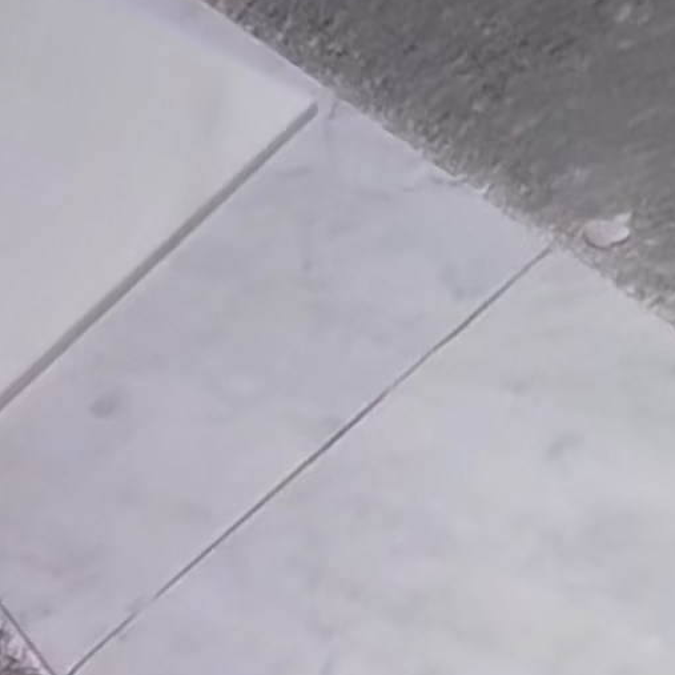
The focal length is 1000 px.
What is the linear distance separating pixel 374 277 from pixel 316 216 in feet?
0.17

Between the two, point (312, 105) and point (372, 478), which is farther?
point (312, 105)

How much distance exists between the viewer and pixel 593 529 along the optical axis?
42.5 cm

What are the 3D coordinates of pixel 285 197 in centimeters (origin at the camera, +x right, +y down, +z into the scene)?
(-2.8, -7.7, 54.7)

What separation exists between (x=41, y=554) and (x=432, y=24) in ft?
1.30

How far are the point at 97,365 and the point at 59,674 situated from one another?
14.5cm

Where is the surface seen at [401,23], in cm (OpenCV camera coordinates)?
(4.1, -20.3, 63.8)

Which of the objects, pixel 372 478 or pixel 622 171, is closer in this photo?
pixel 372 478

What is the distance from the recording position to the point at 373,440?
464 mm

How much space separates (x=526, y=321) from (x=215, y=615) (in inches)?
7.96

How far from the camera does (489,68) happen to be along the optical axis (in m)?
0.60

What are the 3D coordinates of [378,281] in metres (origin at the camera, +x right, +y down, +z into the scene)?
(0.021, -0.029, 0.510)

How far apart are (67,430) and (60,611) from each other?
0.277ft

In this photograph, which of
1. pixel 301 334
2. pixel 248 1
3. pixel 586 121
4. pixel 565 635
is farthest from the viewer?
pixel 248 1

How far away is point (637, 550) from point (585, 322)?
119 millimetres

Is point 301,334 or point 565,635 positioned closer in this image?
point 565,635

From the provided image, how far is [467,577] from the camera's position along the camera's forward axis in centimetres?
42.3

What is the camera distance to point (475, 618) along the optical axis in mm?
414

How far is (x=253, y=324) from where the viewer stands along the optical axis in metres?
0.50

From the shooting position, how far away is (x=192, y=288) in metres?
0.52

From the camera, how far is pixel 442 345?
0.49m

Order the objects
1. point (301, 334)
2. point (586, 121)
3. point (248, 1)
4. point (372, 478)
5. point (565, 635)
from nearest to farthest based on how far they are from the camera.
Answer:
point (565, 635)
point (372, 478)
point (301, 334)
point (586, 121)
point (248, 1)

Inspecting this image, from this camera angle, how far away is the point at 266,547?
0.44 metres
